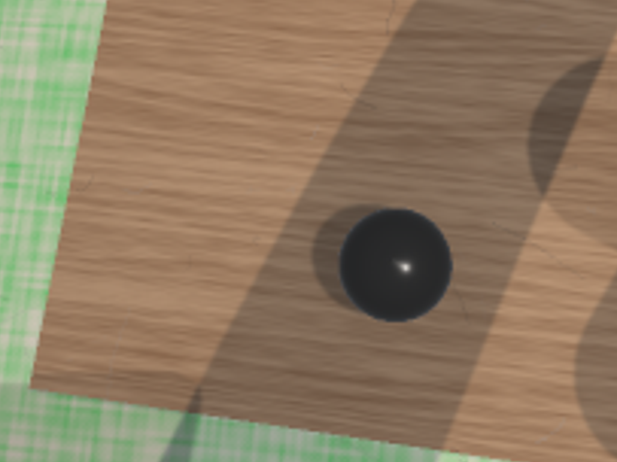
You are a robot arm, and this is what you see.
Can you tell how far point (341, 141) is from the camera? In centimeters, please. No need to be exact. Approx. 43 cm
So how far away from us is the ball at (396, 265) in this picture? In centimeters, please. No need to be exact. Approx. 38 cm
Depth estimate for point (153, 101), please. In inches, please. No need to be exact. Approx. 18 in
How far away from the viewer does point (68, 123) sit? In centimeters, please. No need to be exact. Approx. 46 cm
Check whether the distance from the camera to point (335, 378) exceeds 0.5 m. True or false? False
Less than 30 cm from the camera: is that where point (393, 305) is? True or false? False
